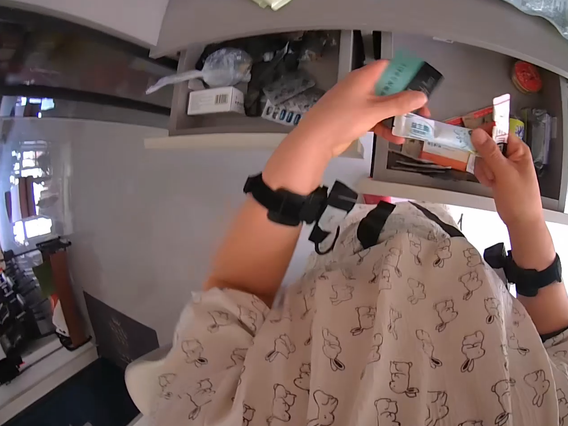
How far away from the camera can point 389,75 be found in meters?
0.235

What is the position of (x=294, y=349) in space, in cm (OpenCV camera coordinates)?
(0.6, 10.8, 19.9)

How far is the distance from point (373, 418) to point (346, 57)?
17.10 inches

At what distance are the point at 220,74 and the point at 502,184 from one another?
457 millimetres

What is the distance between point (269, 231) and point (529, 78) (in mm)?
524

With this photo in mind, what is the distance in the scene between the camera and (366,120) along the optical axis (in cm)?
22.7

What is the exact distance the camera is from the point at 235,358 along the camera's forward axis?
0.198 meters

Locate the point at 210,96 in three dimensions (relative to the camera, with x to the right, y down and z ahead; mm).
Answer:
(-141, -216, 467)

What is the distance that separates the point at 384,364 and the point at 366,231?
214 millimetres

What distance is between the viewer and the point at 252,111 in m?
0.495

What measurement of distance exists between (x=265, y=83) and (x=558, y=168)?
0.542m

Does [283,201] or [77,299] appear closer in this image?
[283,201]

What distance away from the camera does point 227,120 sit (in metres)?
0.500

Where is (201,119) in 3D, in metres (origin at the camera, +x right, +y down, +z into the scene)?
(-0.163, -0.182, 0.498)

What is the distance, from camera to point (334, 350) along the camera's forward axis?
18.4 centimetres

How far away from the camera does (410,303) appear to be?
0.700 ft

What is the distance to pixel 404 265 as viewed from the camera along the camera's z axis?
242 millimetres

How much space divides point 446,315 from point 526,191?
0.151 meters

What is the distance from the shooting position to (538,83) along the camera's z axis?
29.1 cm
